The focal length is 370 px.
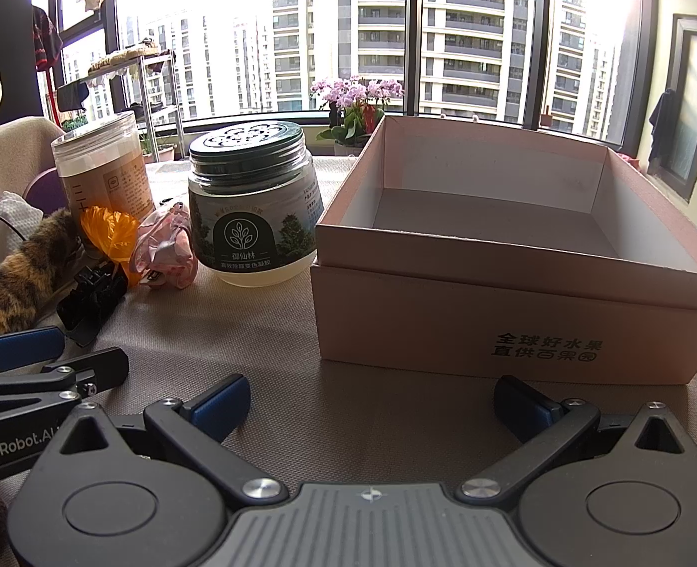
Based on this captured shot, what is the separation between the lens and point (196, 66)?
1.909 m

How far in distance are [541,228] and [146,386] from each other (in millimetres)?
238

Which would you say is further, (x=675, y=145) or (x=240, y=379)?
(x=675, y=145)

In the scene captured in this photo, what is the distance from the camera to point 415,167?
25.9cm

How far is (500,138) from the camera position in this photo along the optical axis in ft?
0.834

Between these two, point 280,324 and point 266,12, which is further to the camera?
point 266,12

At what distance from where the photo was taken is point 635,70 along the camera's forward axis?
4.413 feet

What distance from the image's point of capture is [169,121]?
2080mm

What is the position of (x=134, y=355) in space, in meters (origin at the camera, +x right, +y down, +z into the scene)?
(-0.096, 0.031, 0.144)

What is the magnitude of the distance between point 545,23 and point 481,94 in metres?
0.576

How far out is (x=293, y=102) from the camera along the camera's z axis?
202.0 centimetres

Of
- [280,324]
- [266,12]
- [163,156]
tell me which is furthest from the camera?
[163,156]

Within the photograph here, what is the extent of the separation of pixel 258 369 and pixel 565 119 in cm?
225.2

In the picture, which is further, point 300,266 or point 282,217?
point 300,266

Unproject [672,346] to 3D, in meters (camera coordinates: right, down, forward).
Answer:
(0.142, 0.027, 0.116)

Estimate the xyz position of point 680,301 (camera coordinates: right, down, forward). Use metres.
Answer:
(0.126, 0.006, 0.100)

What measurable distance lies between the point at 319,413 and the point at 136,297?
147 millimetres

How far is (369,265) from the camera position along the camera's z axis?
120 millimetres

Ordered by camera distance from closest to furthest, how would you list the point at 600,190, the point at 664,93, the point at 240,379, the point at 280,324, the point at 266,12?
the point at 240,379
the point at 280,324
the point at 600,190
the point at 664,93
the point at 266,12

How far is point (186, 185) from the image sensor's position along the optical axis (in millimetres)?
355

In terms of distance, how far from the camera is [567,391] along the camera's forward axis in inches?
4.82

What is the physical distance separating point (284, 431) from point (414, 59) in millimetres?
2057

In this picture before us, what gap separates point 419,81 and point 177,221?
197.1 cm
